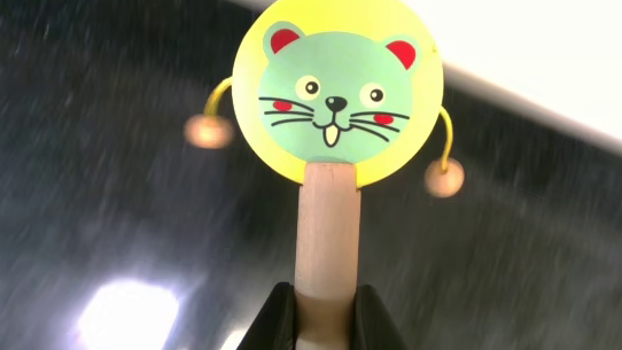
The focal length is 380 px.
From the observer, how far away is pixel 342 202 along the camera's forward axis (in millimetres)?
89

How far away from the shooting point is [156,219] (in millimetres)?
199

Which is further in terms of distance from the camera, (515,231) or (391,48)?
(515,231)

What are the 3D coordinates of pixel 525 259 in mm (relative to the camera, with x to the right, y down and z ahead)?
(142, 56, 243)

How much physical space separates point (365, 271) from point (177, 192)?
11.5cm

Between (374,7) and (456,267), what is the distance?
189 mm

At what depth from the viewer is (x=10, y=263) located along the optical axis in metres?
0.184

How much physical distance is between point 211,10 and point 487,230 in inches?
8.37

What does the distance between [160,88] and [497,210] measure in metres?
0.217

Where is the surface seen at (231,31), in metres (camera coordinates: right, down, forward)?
(-0.044, -0.080, 0.212)

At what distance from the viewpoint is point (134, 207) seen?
19.7cm

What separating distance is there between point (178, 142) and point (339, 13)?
139 millimetres

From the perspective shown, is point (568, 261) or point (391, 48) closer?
point (391, 48)

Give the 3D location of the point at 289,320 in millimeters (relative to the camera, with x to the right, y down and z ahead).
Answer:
(-4, 31, 80)

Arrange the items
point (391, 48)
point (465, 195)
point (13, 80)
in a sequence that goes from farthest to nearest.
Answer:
point (465, 195)
point (13, 80)
point (391, 48)

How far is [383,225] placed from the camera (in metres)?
0.223

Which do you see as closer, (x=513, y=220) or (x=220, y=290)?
(x=220, y=290)

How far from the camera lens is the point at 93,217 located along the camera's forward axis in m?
0.193

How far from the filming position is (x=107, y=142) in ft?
0.645

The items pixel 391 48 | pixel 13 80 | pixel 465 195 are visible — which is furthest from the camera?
pixel 465 195

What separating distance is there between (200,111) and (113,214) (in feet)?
0.227

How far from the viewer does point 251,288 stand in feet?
0.677

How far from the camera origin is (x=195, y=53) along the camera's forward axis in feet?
0.681
